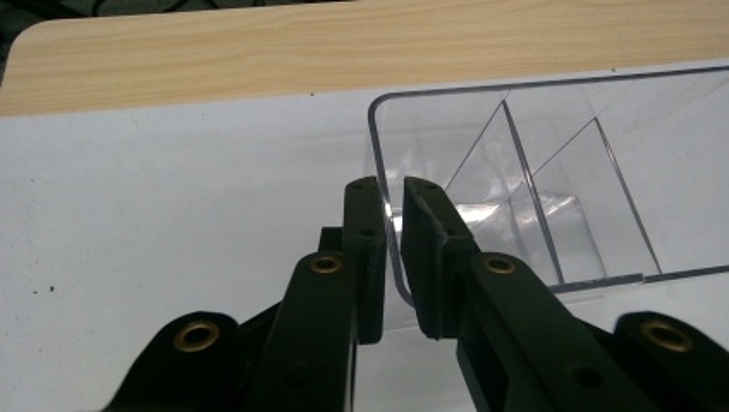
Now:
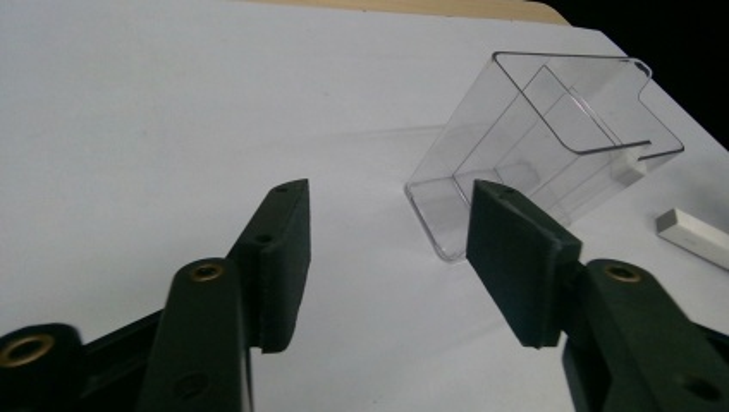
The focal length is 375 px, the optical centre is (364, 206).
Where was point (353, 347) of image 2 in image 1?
out of view
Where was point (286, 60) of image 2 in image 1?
[501, 187]
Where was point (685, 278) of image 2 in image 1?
out of view
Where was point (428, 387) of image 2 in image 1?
out of view
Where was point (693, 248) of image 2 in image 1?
out of view
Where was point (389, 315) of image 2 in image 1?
out of view
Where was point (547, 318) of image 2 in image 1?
on the gripper
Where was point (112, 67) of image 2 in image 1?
[308, 221]
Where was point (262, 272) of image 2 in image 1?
on the gripper
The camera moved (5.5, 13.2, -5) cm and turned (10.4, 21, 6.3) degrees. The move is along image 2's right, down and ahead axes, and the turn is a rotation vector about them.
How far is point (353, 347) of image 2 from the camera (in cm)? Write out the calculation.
Same point in image 1: out of view, so can't triangulate
Estimated depth ≈ 17.8 cm
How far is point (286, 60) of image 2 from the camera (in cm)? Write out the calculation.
Same point in image 1: (501, 187)
Lens distortion: small
Corrected for the turn = (501, 187) rotated by (-10.4, -21, -6.3) degrees = (359, 248)
Parallax in y = 248 - 60 = 188 px
Pixels from centre = 248 - 206 = 42 px
Depth = (focal length × move down - pixels from centre × move ahead) / parallax = (375 × 13.2 - 42 × (-5)) / 188 = (4950 - (-210)) / 188 = 5160 / 188 = 27.4 cm
